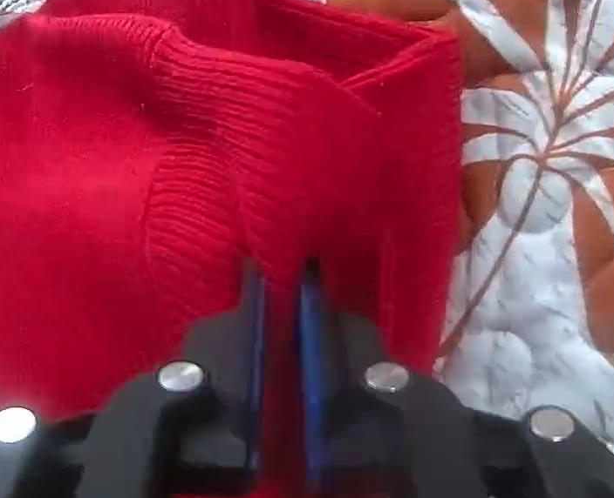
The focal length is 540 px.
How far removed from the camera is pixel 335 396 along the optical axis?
8.2cm

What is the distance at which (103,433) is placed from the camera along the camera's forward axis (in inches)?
2.72

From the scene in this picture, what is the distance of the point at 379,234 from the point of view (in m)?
0.127

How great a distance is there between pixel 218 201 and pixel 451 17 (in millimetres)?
79

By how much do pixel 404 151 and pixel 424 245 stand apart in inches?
0.93

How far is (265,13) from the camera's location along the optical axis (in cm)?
14.7

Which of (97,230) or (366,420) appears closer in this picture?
(366,420)

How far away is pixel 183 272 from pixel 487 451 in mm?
90

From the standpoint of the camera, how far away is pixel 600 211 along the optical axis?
0.112 m

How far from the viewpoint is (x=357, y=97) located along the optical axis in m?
0.120

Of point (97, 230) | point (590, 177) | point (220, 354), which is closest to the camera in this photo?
point (220, 354)

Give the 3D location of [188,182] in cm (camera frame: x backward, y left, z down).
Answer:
(-14.0, 3.2, -1.8)

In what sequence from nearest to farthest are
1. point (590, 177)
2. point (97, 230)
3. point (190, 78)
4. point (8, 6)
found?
point (590, 177) < point (190, 78) < point (97, 230) < point (8, 6)

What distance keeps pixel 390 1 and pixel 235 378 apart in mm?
110

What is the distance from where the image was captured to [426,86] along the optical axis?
0.124 meters

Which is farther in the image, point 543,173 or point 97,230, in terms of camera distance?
point 97,230

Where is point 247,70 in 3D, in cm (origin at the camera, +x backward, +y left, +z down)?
(-12.5, 1.5, -4.3)

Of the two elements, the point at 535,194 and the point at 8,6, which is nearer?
the point at 535,194

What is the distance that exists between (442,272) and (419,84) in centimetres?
4.8

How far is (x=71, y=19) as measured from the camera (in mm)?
189

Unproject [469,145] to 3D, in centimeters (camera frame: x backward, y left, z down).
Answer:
(-13.1, -4.2, -2.5)

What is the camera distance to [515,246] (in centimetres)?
12.6
